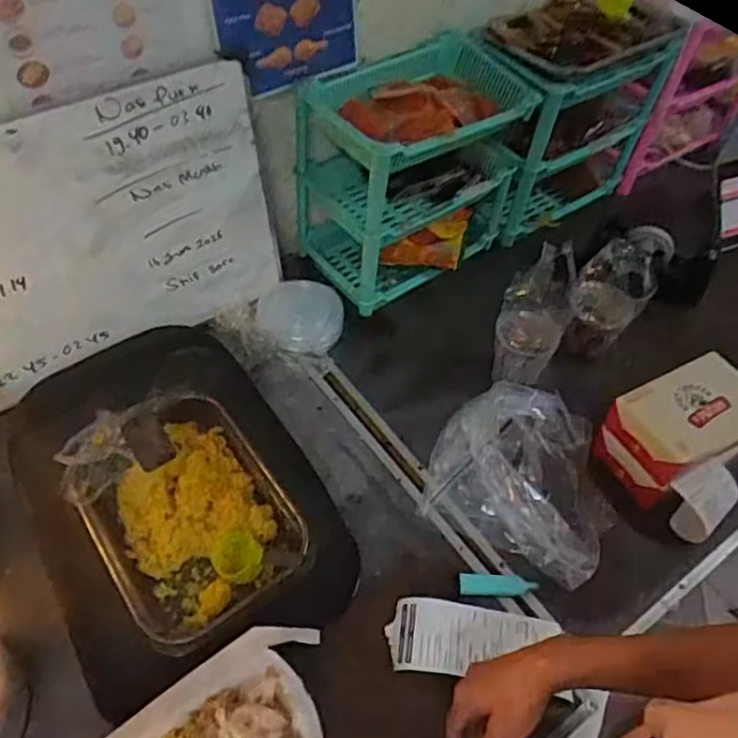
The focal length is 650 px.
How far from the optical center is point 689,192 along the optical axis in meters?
1.374

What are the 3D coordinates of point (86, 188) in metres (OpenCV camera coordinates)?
(-0.345, -0.220, 0.780)

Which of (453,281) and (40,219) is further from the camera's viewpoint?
(453,281)

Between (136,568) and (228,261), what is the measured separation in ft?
1.480

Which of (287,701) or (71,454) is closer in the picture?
(287,701)

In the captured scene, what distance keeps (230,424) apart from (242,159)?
1.190 feet

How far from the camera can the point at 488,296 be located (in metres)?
1.122

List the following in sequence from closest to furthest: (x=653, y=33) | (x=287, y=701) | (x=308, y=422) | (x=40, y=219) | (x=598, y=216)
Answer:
(x=287, y=701), (x=40, y=219), (x=308, y=422), (x=653, y=33), (x=598, y=216)

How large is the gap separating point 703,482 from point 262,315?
0.669m

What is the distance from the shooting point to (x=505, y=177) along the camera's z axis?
1.043 m

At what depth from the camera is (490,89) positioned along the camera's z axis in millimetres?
930

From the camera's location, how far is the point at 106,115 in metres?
0.744

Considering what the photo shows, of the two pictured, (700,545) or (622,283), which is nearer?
(700,545)

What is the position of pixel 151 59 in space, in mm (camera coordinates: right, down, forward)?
(-259, -368, 758)

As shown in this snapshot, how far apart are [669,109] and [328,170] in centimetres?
67.0

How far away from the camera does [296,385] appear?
949mm

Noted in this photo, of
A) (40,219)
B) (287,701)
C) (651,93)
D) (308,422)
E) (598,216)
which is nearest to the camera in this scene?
(287,701)

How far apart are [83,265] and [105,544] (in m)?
0.359

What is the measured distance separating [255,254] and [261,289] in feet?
0.195

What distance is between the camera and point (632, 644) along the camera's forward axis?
0.544 m

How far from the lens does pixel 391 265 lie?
1.097m

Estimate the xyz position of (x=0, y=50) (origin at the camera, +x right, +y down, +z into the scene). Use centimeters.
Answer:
(-38.6, -33.4, 66.2)

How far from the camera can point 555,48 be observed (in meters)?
0.986
